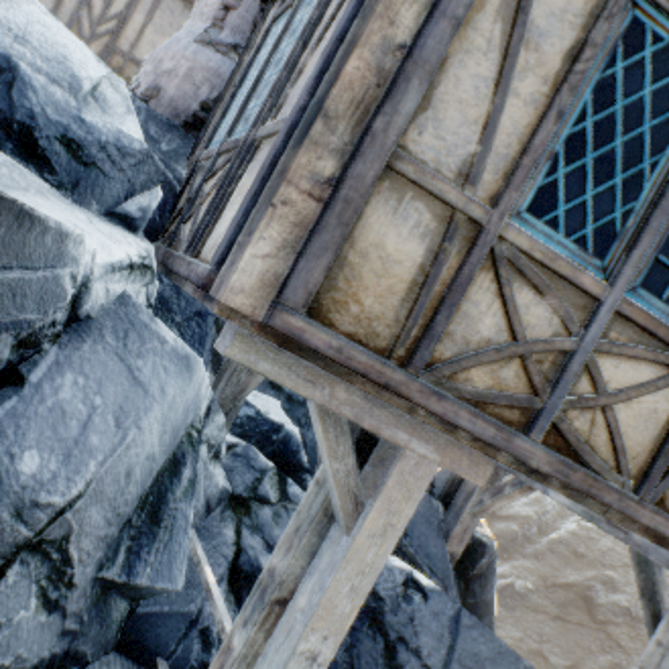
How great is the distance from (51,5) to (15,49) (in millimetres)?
10183

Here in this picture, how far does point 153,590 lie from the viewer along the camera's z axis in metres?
4.75

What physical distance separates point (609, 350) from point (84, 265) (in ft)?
9.98

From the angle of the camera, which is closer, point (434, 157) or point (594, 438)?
point (434, 157)

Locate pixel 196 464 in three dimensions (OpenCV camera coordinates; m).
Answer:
(-1.14, 1.05, 5.18)

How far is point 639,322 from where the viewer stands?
159 inches

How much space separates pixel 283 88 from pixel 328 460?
2314 mm

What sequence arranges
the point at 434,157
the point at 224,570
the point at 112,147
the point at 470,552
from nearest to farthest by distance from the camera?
the point at 434,157, the point at 112,147, the point at 224,570, the point at 470,552

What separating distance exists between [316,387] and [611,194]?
6.27 ft

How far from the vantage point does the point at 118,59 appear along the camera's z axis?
13475mm

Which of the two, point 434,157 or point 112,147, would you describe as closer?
point 434,157

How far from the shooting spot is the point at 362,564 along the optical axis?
12.8 feet

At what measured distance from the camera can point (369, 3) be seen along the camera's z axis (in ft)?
10.9

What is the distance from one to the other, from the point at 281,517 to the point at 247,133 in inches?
162

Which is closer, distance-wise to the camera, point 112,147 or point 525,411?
point 525,411

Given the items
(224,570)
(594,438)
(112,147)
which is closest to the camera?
(594,438)

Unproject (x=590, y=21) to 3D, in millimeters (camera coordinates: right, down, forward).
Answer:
(1276, -1620, 3600)

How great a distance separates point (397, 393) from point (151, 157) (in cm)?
295

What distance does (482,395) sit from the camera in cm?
377

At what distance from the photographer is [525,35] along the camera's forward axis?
3476 mm

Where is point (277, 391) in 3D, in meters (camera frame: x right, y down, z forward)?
(-0.94, 0.87, 10.18)

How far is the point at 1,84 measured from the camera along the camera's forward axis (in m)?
4.01

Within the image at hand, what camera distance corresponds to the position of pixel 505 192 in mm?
3556
